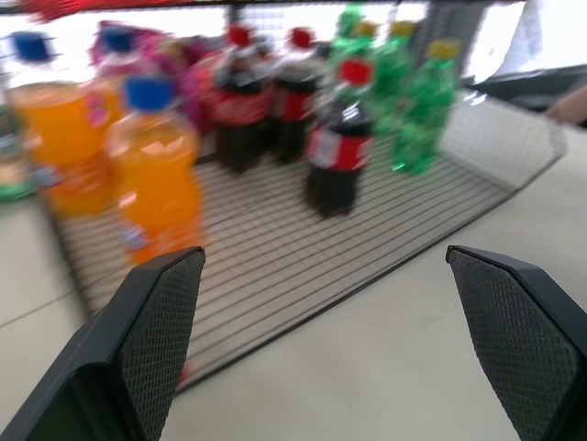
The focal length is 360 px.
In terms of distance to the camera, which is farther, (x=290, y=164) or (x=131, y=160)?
(x=290, y=164)

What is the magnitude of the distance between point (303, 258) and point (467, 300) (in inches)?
9.54

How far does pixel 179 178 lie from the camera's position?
0.804 feet

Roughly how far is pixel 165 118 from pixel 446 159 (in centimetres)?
41.5

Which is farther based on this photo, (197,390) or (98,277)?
(98,277)

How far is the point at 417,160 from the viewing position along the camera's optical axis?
1.482 feet

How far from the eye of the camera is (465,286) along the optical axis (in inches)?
3.72

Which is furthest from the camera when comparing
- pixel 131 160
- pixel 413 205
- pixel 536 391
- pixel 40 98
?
pixel 413 205

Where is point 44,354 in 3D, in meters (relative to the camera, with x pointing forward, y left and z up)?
(0.240, 0.168, -0.090)

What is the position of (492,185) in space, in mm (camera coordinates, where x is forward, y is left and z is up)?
(466, -264, 49)

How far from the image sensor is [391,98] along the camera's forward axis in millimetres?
495

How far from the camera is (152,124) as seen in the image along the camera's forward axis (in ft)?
0.73

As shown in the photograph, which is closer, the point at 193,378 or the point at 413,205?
the point at 193,378

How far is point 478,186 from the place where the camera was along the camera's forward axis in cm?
46.0

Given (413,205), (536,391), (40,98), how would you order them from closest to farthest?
(536,391) → (40,98) → (413,205)

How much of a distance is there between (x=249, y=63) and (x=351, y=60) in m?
0.11

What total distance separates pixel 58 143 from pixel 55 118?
0.02 meters

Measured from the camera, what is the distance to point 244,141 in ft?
1.30

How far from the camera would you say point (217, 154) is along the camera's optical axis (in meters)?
0.41

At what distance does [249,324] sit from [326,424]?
8.9cm

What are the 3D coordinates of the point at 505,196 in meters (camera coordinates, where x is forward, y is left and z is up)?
(0.449, -0.272, 0.033)

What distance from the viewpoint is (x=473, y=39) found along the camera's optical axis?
0.69 meters
